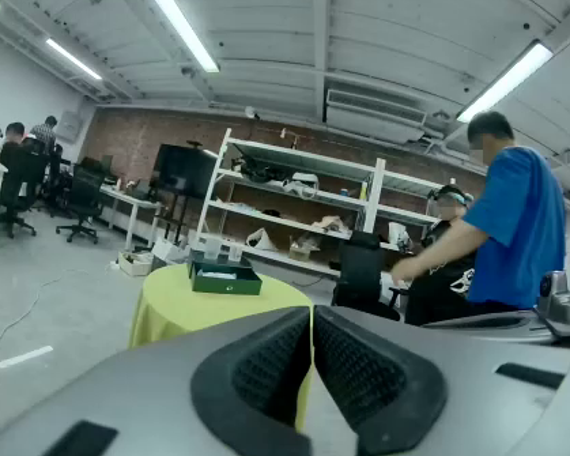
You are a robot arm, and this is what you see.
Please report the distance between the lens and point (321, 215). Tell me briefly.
About 3.08 meters.
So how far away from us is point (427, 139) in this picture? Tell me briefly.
2.46 meters.
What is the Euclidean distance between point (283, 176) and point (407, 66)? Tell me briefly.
Roughly 1.99 meters in a straight line.
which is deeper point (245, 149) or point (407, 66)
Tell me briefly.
Point (245, 149) is more distant.
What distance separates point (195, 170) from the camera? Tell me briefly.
Around 2.96 meters.
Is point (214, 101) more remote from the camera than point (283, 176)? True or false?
true
